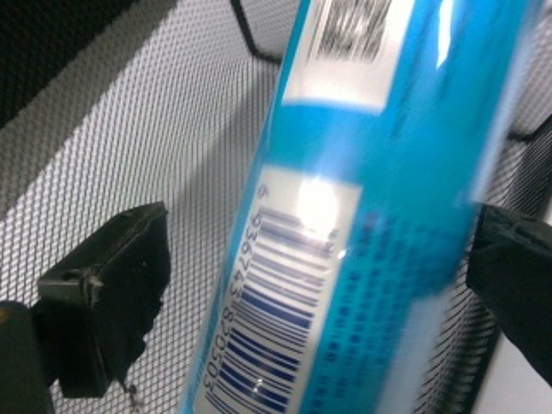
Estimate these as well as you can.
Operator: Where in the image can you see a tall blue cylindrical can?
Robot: column 364, row 207
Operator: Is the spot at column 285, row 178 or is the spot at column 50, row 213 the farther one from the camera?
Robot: spot at column 50, row 213
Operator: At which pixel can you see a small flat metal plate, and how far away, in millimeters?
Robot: not in this picture
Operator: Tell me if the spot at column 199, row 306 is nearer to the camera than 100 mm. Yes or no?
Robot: no
